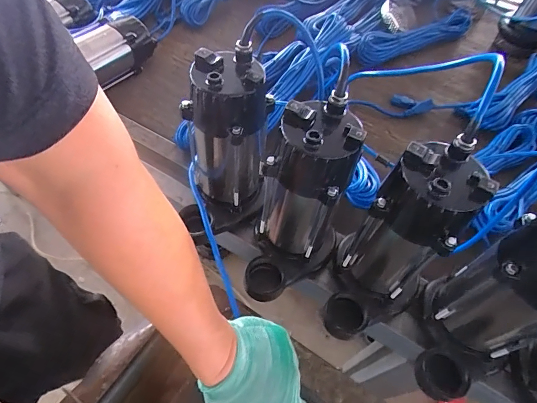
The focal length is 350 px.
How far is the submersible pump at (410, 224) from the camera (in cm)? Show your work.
Edges: (475, 139), (331, 334)
Real size ≈ 27.9 cm
Size in pixels = √((475 - 331)² + (334 - 139)²) = 242 px
Distance = focal length × real size / size in pixels = 350 × 27.9 / 242 = 40.4 cm
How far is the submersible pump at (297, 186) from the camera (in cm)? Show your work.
Edges: (331, 95), (272, 300)
Real size ≈ 25.5 cm
Size in pixels = √((331 - 272)² + (300 - 95)²) = 213 px
Distance = focal length × real size / size in pixels = 350 × 25.5 / 213 = 41.9 cm
